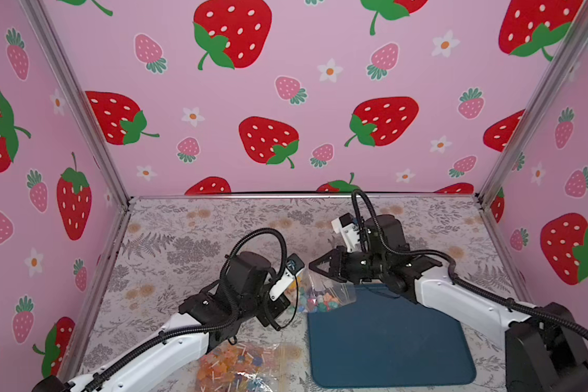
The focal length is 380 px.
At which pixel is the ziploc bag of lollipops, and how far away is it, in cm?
(236, 379), 86.0 cm
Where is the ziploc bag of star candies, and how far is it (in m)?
(309, 294), 0.934 m
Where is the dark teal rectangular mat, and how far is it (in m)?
(384, 337), 0.937 m
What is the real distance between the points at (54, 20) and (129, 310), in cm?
69.8
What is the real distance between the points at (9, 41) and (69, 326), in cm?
65.9
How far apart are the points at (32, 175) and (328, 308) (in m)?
0.725
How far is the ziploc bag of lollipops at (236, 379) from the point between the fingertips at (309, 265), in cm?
30.5
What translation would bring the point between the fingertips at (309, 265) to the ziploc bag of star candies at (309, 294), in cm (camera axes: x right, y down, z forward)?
0.5, 7.7, 7.9
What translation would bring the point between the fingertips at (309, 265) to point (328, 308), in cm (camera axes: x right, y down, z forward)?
4.7, 10.5, 4.7
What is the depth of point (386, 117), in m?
1.066
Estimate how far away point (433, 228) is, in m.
1.169
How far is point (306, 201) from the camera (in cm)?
124.0
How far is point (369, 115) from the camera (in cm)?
106.5
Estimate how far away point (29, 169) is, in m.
0.827
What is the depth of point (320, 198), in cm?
124.5
